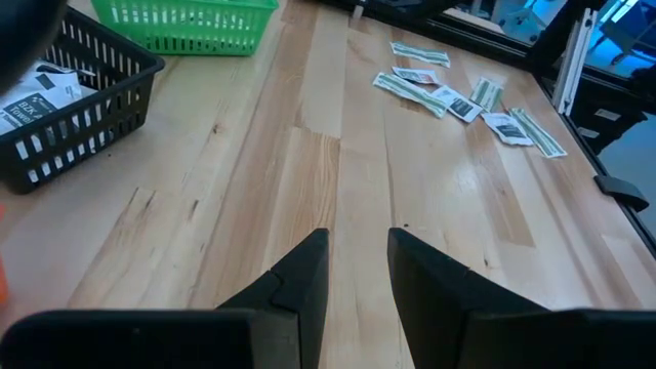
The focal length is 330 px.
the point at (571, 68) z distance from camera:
47.7 cm
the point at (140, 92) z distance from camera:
21.2 cm
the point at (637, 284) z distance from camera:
28.8 cm
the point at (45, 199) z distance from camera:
19.0 cm
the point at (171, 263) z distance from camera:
18.7 cm
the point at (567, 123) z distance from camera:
46.5 cm
